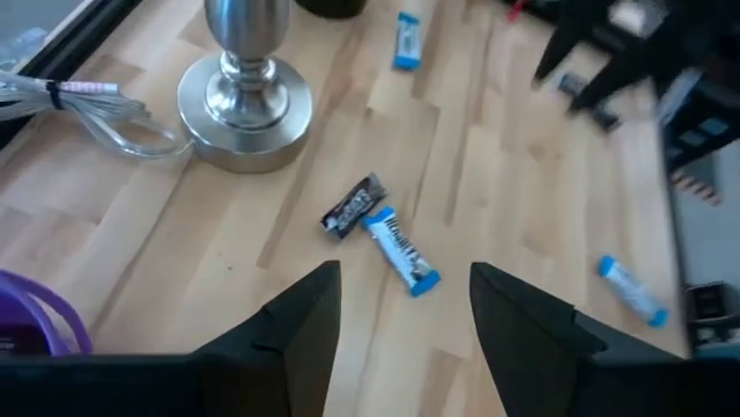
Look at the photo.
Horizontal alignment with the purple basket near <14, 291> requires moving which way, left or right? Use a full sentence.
Relative to the gripper, the purple basket near <14, 291> is on the left.
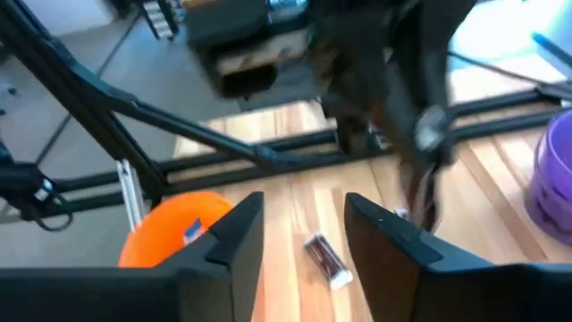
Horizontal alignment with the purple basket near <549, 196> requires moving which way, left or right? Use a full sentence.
Relative to the gripper, the purple basket near <549, 196> is on the right.
